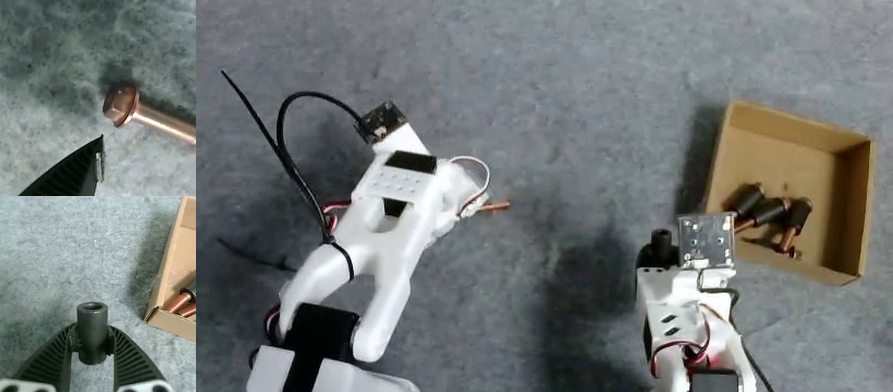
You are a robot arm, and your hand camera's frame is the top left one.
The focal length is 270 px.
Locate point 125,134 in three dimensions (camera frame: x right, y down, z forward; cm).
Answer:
(1.4, 1.8, 13.7)

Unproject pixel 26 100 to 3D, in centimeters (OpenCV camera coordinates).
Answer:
(-3.3, 0.1, 12.9)

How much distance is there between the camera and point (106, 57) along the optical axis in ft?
0.41

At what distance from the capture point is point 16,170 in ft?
0.46

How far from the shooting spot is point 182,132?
0.13 m

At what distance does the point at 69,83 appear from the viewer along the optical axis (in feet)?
0.42

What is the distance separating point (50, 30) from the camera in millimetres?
120

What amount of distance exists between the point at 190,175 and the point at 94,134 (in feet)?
0.19

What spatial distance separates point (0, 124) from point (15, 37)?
0.04 m

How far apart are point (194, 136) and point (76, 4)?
8.3cm

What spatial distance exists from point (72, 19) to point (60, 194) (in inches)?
2.80

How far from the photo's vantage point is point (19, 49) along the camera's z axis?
4.80 inches

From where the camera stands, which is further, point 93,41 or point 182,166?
point 182,166

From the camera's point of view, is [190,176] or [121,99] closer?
[121,99]

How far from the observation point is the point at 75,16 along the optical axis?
119 mm

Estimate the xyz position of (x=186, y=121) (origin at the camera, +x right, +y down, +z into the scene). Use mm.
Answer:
(44, 12, 135)

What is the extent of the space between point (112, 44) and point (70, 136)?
0.05 meters

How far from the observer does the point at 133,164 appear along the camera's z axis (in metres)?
0.14

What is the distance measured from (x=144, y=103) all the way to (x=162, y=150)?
2.9 centimetres

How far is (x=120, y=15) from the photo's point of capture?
0.12m
